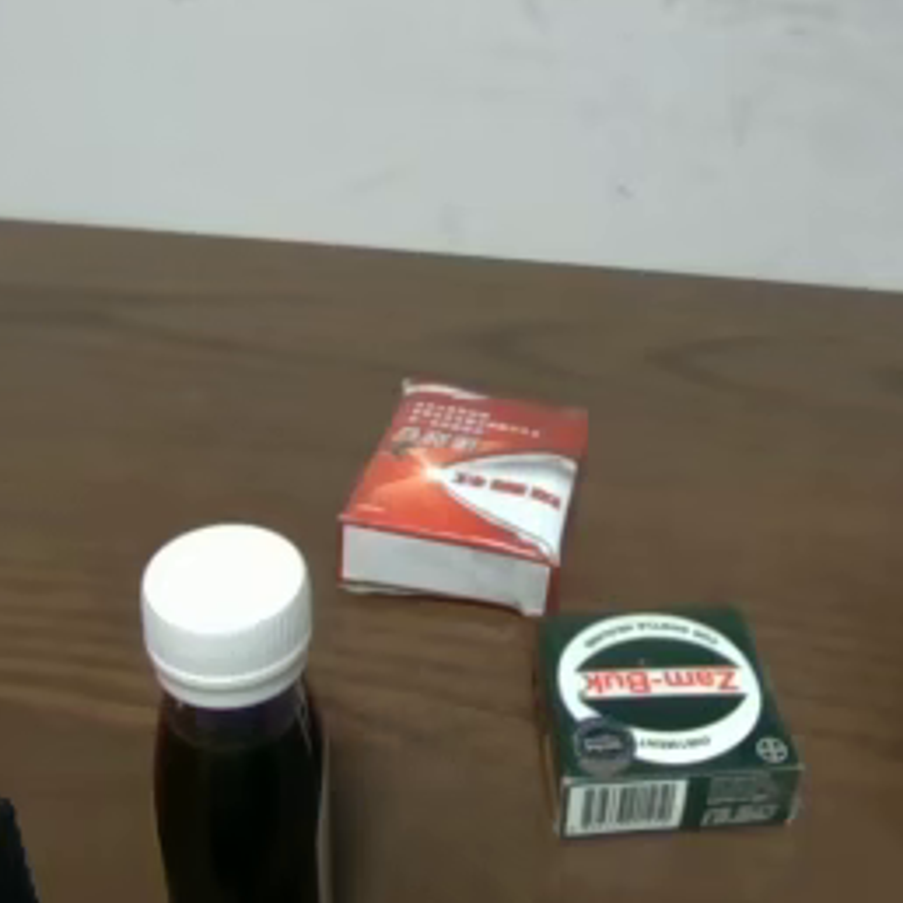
The dark green Zam-Buk box is approximately 6.2 centimetres in width.
Depth comparison of the bottle and the dark green Zam-Buk box: the farther is the dark green Zam-Buk box.
A straight line from the dark green Zam-Buk box at (666,733) to the bottle at (239,768) would be 12.5 centimetres long.
